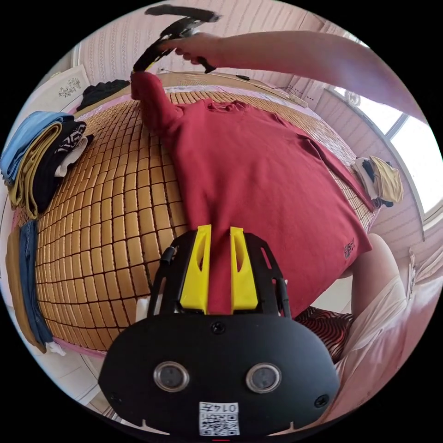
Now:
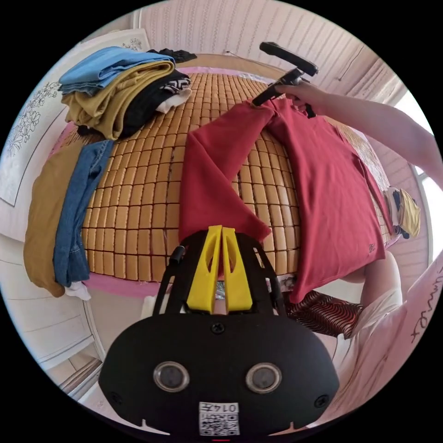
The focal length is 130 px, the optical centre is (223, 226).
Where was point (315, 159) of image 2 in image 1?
[230, 161]
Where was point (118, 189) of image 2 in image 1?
[45, 266]
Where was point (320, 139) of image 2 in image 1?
[245, 131]
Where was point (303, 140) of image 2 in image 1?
[211, 143]
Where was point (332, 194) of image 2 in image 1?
[262, 203]
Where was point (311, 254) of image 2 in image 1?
hidden
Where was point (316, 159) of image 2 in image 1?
[231, 162]
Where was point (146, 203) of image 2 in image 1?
[58, 279]
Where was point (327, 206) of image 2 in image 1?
[251, 229]
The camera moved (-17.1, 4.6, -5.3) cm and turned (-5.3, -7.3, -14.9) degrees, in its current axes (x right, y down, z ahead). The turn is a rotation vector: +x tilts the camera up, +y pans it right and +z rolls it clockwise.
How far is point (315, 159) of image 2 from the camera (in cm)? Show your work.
Same point in image 1: (230, 161)
Lens distortion: too large to triangulate
Estimated depth ~ 26.6 cm
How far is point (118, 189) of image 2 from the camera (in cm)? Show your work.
Same point in image 1: (45, 266)
Lens distortion: too large to triangulate
Estimated depth ~ 19.2 cm
